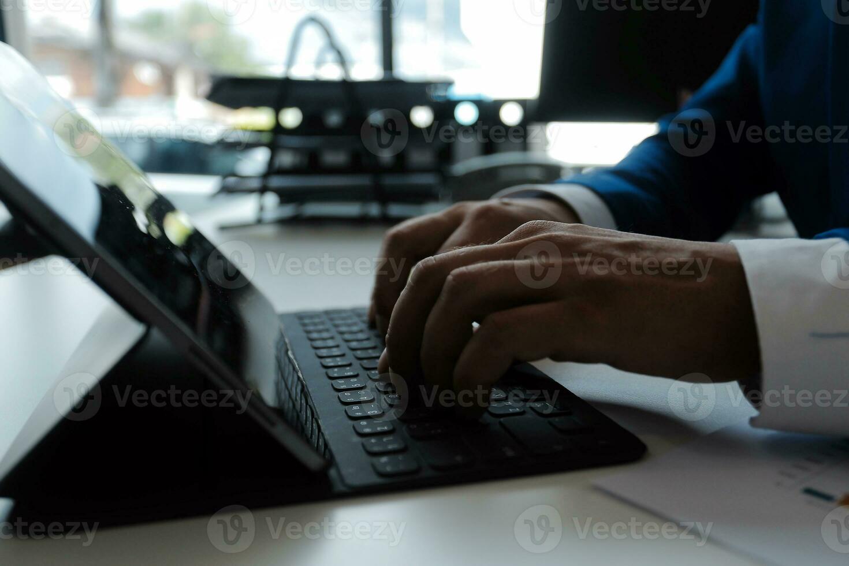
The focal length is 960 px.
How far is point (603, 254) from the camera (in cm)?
45.2
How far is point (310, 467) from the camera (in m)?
0.380
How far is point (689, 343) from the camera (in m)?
0.433
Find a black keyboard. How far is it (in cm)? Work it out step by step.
Pixel: (435, 434)
Edges: (305, 380), (637, 457)
Size in pixels = √((637 - 305)² + (457 - 380)²) = 341 px
Real size ≈ 15.0 cm
Distance from the camera = focal length × real size / size in pixels = 960 × 15.0 / 341 = 42.2 cm
